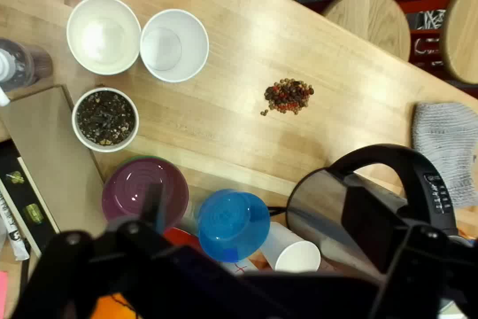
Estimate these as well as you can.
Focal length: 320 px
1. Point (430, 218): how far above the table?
about 215 millimetres
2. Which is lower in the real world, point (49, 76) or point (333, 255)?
point (49, 76)
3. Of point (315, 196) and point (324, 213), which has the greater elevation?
point (324, 213)
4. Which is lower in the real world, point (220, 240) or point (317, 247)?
point (220, 240)
